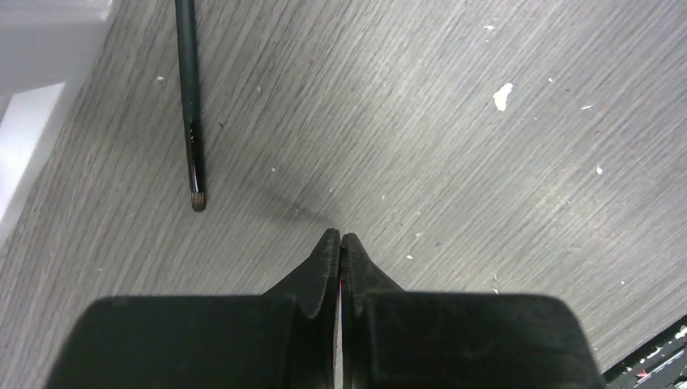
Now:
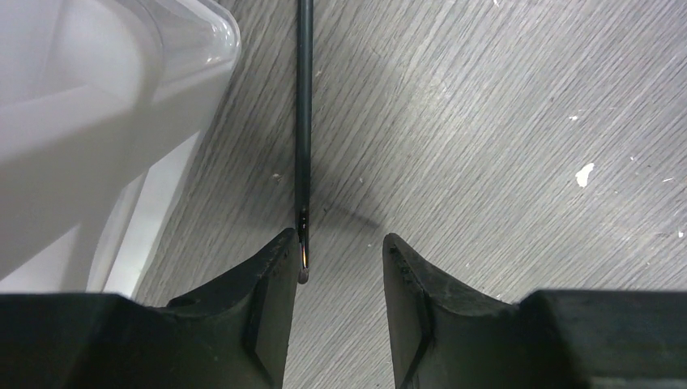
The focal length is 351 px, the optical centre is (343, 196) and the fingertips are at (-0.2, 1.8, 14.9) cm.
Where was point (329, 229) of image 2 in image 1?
[227, 147]
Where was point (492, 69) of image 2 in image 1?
out of view
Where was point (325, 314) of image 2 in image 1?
[230, 252]
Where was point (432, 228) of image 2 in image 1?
[342, 153]
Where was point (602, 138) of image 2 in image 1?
[519, 54]
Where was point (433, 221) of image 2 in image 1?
[342, 143]
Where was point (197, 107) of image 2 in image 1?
out of view
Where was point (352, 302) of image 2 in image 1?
[258, 238]
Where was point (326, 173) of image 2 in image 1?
[218, 77]
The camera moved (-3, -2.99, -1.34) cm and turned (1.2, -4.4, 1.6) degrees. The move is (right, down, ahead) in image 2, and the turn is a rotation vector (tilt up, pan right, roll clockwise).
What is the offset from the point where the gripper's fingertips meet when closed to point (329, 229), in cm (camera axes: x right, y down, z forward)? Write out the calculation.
Match in image 1: (227, 147)
Lens distortion: small
With the camera's turn undone = (227, 147) rotated by (-1.2, 4.4, -1.6) degrees = (255, 158)
Parallax in x = 255 - 329 = -74 px
Pixels from centre = 255 - 343 = -88 px
Depth = (focal length * move right - pixels from centre * move ahead) / parallax = (351 * (-3) - (-88) * (-1.34)) / (-74) = (-1053 - 117.92) / (-74) = -1170.92 / (-74) = 15.8 cm
Right of the camera = (x - centre x) * depth / focal length = (329 - 343) * 15.8 / 351 = -0.6 cm
Down from the camera = (y - centre y) * depth / focal length = (229 - 196) * 15.8 / 351 = 1.5 cm
Offset = (right, down, depth) - fingertips = (-0.6, 1.5, 15.8) - (-0.2, 1.8, 14.9) = (-0.4, -0.3, 0.9) cm
If I closed now, would that point be between the fingertips? maybe
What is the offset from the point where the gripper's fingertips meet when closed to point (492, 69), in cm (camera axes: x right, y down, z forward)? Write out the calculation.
Match in image 1: out of view, so can't triangulate
Estimated depth ~ 12.9 cm
Right of the camera = (x - centre x) * depth / focal length = (492 - 343) * 12.9 / 351 = 5.5 cm
Down from the camera = (y - centre y) * depth / focal length = (69 - 196) * 12.9 / 351 = -4.7 cm
Offset = (right, down, depth) - fingertips = (5.5, -4.7, 12.9) - (-0.2, 1.8, 14.9) = (5.7, -6.5, -2.0) cm
If I closed now, would that point be between the fingertips? no
